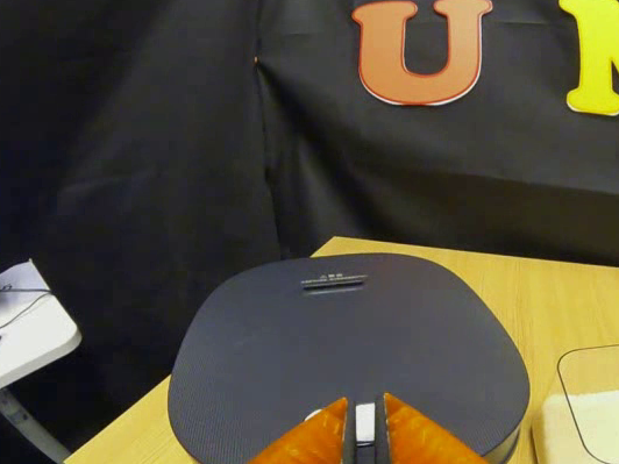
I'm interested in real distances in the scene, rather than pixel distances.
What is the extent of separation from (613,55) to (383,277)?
1.992ft

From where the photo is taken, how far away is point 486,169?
62.1 cm

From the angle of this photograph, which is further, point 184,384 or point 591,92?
point 591,92

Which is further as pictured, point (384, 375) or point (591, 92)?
point (591, 92)

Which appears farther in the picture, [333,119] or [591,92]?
[333,119]

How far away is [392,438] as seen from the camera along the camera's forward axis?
10.3 centimetres

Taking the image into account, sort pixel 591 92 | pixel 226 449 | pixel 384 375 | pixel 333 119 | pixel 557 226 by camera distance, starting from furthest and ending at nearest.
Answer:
pixel 333 119, pixel 557 226, pixel 591 92, pixel 384 375, pixel 226 449

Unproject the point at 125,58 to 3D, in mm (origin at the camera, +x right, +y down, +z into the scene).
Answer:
(-449, -456, 704)

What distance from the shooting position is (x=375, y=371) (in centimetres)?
16.4

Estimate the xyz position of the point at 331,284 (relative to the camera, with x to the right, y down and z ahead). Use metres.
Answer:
(0.014, 0.040, 0.250)

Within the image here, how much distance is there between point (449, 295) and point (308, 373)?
0.354 feet

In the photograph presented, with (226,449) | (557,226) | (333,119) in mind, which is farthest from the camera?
(333,119)

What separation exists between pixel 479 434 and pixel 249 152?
2.888ft

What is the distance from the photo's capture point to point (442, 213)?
0.711m

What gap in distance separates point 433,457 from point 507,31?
72.7 cm

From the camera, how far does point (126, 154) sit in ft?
2.587

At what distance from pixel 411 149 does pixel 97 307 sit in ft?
2.885

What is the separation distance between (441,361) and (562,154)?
0.575 meters

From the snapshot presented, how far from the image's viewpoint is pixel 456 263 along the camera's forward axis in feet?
2.191

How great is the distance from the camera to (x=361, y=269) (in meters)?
0.268

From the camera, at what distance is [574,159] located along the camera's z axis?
20.48 inches

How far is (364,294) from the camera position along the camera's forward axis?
23.3 cm

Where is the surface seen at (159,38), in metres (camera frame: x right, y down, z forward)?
(-0.377, -0.518, 0.724)
